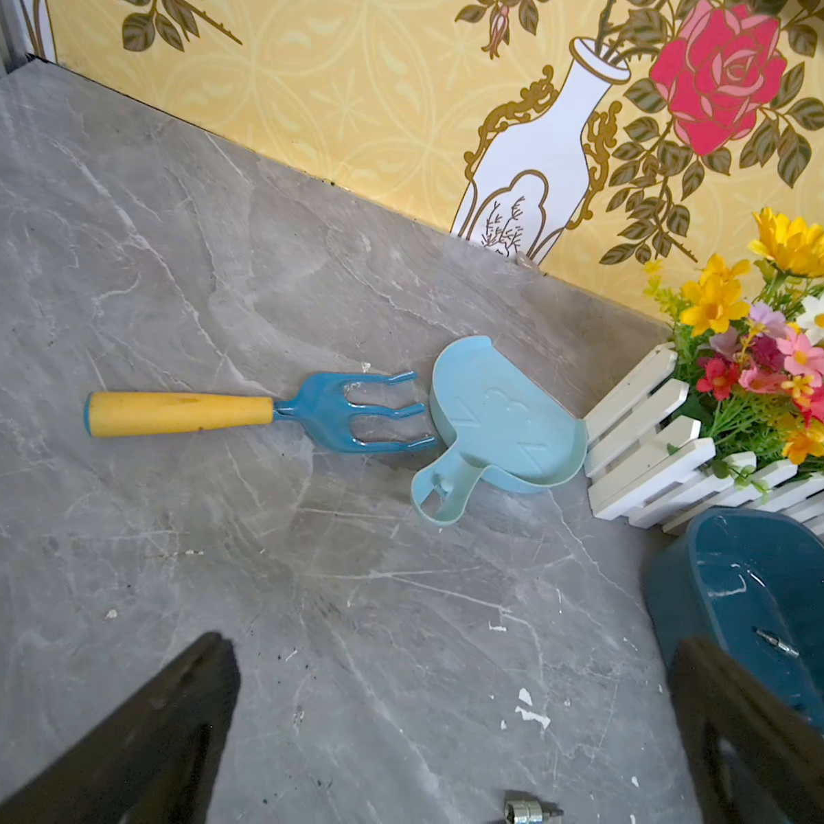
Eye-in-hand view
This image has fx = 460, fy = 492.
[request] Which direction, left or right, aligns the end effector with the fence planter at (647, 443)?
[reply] Going by the photo, right.
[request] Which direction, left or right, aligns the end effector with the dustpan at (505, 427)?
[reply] Going by the photo, right.
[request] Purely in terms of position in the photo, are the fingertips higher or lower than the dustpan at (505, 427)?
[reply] In the photo, the fingertips appear lower than the dustpan at (505, 427).
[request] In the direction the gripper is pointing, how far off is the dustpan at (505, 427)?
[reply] Approximately 28.5 cm.
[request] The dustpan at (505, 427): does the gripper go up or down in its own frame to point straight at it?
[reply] For pointing at the dustpan at (505, 427), the required vertical shift in the end effector's frame is down.
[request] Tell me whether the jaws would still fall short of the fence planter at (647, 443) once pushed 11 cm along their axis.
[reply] yes
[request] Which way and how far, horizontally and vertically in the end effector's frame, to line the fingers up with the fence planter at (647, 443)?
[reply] It's 14.9 cm to the right and 9.4 cm down in the gripper's frame.
